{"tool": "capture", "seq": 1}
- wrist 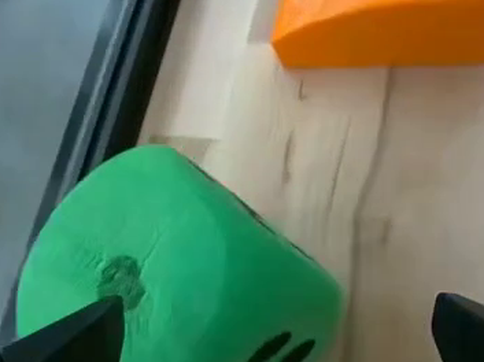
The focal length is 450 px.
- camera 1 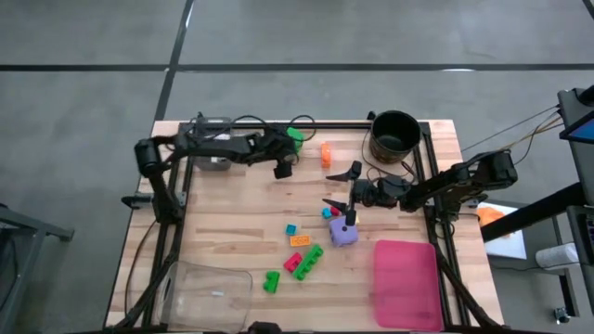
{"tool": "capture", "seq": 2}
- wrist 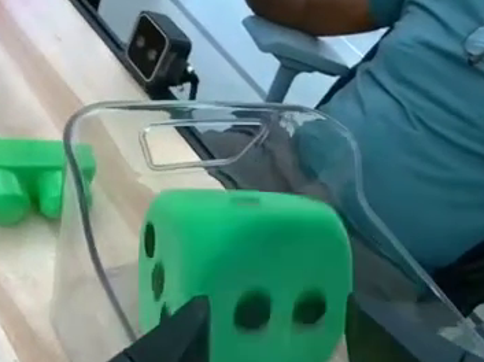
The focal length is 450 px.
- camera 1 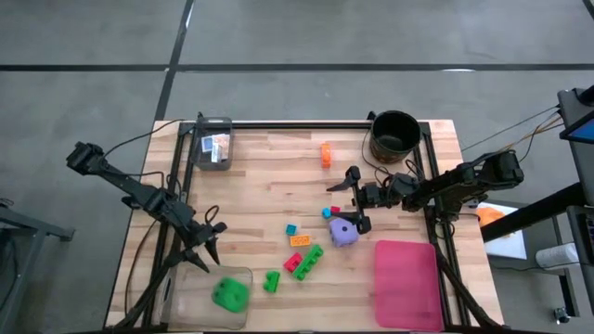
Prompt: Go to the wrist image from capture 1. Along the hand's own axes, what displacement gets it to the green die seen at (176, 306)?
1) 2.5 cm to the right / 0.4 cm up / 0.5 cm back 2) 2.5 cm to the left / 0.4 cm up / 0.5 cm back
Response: 2) 2.5 cm to the left / 0.4 cm up / 0.5 cm back

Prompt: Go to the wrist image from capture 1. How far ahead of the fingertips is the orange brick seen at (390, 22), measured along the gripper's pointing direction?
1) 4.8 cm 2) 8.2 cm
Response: 2) 8.2 cm

